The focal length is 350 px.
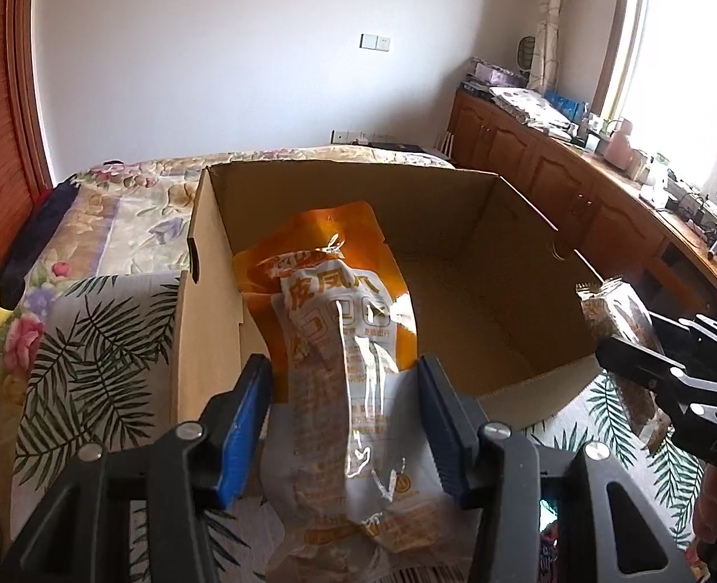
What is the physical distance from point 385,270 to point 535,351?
0.26 meters

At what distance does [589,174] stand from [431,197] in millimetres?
1240

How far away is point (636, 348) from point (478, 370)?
189 mm

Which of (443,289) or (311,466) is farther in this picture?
(443,289)

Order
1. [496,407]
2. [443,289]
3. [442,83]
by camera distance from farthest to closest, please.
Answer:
[442,83]
[443,289]
[496,407]

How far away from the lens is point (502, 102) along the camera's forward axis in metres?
1.50

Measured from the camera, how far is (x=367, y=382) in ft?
0.33

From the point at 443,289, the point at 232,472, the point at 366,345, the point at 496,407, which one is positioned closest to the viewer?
the point at 232,472

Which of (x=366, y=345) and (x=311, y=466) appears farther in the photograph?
(x=366, y=345)

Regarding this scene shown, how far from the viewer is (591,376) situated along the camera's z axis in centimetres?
22.1

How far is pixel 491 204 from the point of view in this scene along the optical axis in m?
0.36

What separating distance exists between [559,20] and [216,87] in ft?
6.44

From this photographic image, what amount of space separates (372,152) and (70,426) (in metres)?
1.28

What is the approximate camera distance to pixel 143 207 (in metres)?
0.81

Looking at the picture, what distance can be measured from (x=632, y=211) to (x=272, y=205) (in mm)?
1304

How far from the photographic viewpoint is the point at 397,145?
2037 millimetres

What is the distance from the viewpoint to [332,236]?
0.14 m

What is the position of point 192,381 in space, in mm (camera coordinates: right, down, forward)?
(-75, 42, 145)

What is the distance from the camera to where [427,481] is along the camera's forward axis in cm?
8.8

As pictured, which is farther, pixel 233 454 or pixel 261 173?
pixel 261 173

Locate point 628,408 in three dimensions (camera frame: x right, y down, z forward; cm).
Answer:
(13.4, 5.9, 12.9)

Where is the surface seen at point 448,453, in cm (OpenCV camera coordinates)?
(2.3, 4.0, 7.9)

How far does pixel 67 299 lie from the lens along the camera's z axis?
0.27m
